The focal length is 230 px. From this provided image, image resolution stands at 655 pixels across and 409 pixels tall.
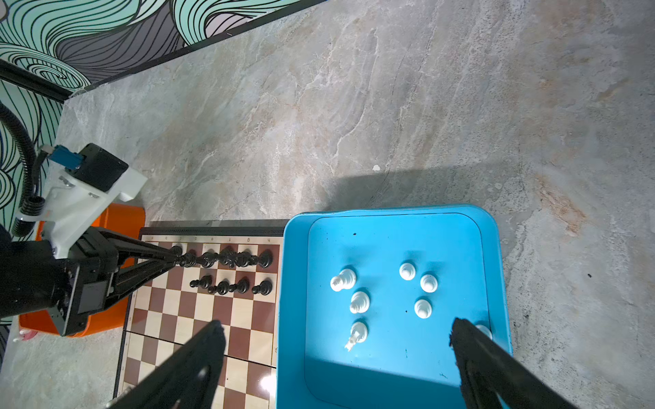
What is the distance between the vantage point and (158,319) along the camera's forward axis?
1.071 ft

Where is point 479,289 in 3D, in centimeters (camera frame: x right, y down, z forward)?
(13.2, 7.6, 21.3)

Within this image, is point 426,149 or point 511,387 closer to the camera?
point 511,387

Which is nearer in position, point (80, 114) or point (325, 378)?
point (325, 378)

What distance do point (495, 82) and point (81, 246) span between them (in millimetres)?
421

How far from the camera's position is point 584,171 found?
203mm

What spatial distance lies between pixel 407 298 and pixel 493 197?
0.12m

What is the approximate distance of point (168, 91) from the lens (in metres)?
0.44

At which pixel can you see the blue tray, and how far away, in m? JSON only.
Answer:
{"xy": [389, 372], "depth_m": 0.227}

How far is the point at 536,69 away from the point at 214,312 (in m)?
0.44

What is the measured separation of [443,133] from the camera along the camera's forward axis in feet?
0.82

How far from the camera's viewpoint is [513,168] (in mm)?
223

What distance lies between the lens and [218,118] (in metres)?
0.38

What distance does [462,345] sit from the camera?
3.41 inches

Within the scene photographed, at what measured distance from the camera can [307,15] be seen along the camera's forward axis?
1.151 ft

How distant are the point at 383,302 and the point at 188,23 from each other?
0.56 m

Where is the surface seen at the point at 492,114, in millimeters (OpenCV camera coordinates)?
(160, -84, 238)
